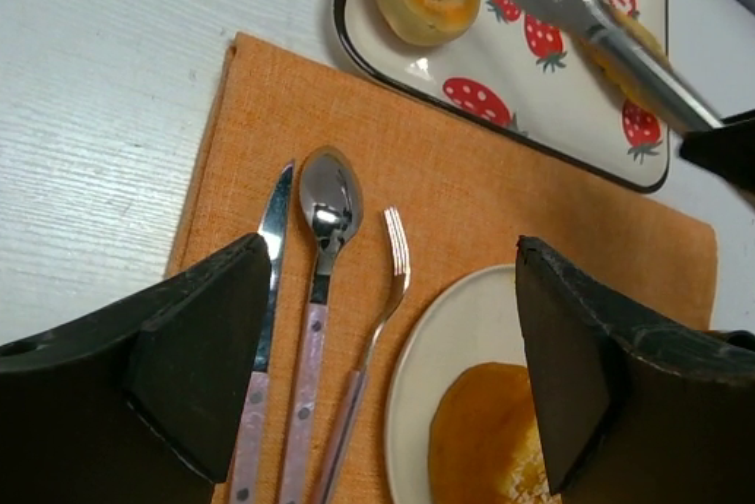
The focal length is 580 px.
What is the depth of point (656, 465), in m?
0.065
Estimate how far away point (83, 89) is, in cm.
28.8
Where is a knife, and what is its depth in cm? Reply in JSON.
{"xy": [273, 221], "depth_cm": 32.1}
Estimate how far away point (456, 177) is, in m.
0.398
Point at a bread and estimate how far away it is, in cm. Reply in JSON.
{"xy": [488, 484], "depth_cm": 29.0}
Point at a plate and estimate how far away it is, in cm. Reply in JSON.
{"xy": [469, 327], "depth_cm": 37.8}
